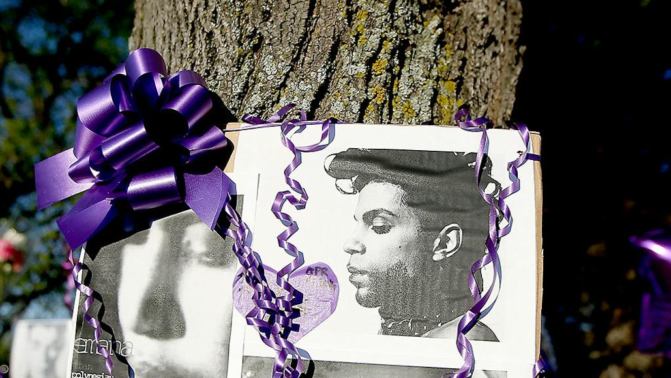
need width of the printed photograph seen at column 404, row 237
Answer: Roughly 29.6 cm.
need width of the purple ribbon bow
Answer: Roughly 17.1 cm.
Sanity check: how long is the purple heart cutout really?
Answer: About 9.0 cm.
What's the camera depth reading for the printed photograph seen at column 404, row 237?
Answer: I'd estimate 60.4 cm.
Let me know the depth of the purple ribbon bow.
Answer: I'd estimate 63.4 cm.
